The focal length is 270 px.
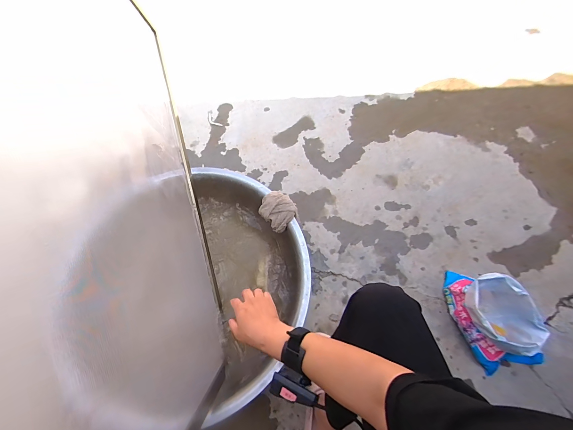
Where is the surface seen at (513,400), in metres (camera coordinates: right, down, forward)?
(0.573, 0.467, 0.711)

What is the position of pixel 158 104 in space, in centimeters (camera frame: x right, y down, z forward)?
(-35.9, -30.9, 74.3)

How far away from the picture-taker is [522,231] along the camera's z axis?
0.928m

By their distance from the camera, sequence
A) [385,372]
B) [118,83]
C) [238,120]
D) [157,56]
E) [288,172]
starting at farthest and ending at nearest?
[238,120] → [288,172] → [157,56] → [118,83] → [385,372]

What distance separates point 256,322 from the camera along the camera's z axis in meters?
0.470

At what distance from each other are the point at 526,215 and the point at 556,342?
398 mm

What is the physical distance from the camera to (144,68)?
746mm

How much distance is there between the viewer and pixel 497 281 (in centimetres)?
70.9

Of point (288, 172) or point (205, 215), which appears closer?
point (205, 215)

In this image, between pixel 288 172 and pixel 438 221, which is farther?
pixel 288 172

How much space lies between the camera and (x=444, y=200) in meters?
0.993

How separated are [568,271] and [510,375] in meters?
0.386

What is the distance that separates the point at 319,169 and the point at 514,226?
684 millimetres

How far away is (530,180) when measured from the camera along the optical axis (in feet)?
3.387

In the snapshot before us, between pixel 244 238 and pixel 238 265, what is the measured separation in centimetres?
9.1

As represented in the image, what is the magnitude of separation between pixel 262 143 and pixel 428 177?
67.4 centimetres

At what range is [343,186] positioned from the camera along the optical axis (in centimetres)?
103.1

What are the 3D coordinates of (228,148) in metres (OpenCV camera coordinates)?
(-0.250, -0.287, 1.148)

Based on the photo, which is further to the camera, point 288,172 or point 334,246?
point 288,172

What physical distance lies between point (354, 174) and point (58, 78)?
3.063 feet

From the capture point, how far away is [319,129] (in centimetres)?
118.3

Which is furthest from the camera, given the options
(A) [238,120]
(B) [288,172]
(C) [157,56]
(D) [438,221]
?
(A) [238,120]

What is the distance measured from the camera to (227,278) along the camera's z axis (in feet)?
2.674
